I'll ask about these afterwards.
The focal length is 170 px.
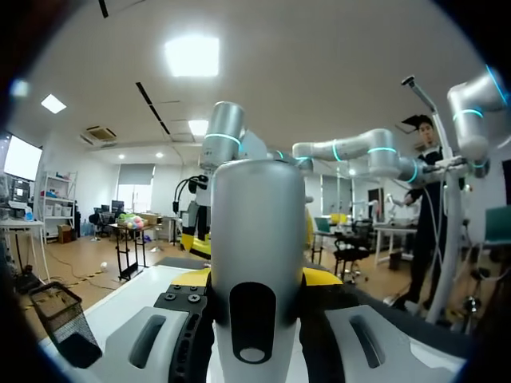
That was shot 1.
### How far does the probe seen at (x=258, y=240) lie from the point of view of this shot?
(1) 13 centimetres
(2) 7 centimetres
(2)

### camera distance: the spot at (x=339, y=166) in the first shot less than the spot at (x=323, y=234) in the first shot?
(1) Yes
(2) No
(2)

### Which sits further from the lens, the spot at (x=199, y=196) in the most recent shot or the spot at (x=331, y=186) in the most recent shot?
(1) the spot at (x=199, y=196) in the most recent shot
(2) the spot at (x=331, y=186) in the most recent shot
(2)

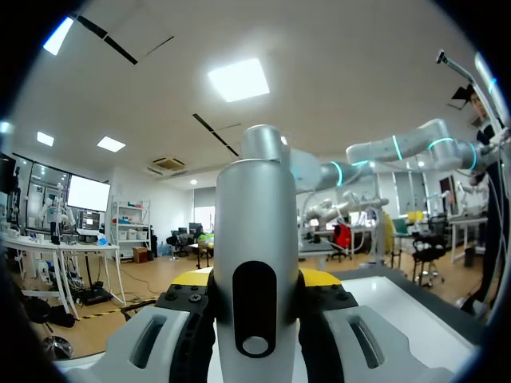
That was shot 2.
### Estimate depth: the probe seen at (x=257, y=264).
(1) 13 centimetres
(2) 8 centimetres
(2)

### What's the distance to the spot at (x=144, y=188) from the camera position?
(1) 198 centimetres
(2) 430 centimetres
(2)

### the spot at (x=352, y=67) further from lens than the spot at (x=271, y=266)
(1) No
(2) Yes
(2)

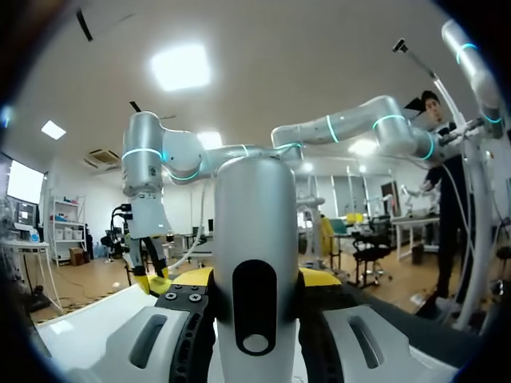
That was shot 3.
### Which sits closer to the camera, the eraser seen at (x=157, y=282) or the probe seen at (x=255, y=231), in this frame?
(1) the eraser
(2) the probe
(2)

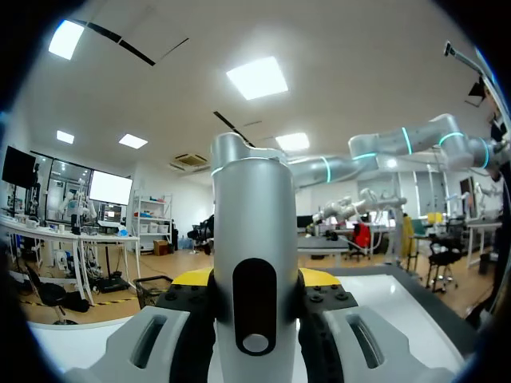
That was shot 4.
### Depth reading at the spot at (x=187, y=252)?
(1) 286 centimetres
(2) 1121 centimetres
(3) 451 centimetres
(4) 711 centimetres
(3)

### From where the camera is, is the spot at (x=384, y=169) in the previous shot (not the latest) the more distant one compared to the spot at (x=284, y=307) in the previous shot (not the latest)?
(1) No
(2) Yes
(2)

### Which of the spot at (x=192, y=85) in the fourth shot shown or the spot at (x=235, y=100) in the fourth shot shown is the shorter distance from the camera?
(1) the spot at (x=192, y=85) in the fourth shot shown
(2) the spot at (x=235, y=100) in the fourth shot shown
(1)

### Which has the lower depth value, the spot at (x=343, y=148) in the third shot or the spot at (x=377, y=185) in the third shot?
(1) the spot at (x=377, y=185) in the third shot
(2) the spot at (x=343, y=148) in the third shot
(2)

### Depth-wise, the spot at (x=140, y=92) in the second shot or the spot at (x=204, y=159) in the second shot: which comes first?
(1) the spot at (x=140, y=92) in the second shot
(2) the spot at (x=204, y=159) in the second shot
(1)

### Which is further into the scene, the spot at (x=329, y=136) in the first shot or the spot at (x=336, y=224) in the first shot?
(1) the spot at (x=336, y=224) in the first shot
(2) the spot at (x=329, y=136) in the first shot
(1)

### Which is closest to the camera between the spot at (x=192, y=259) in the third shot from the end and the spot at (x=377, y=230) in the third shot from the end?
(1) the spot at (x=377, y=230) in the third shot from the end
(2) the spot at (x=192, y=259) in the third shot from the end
(1)

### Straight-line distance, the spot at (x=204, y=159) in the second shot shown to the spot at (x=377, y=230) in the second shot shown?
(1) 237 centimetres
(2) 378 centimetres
(2)

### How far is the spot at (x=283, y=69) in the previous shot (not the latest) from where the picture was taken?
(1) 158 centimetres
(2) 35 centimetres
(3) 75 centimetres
(1)

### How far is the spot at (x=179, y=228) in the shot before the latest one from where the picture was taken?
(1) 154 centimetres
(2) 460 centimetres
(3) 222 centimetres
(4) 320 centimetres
(2)

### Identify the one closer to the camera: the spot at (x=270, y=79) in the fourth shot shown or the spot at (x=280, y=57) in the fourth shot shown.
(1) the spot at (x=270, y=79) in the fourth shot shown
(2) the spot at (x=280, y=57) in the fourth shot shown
(2)

